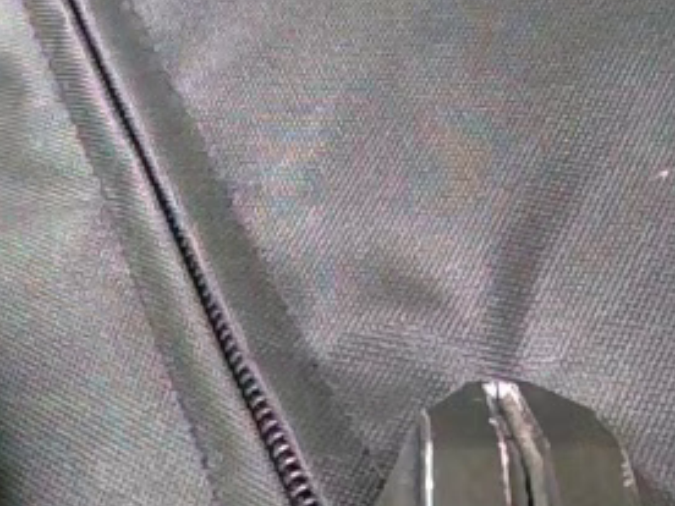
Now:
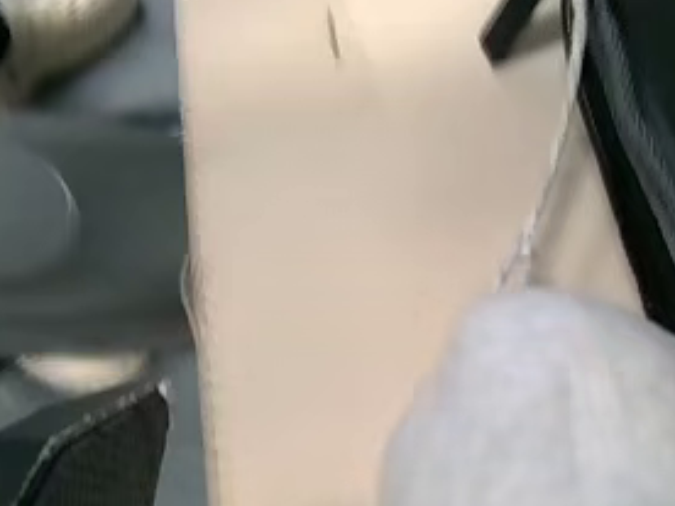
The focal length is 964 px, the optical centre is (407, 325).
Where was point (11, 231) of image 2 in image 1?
out of view
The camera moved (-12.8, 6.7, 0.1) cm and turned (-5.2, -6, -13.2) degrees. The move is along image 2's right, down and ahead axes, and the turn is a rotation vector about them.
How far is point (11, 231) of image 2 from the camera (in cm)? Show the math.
Match in image 1: out of view, so can't triangulate
Depth by eye ≈ 31.5 cm
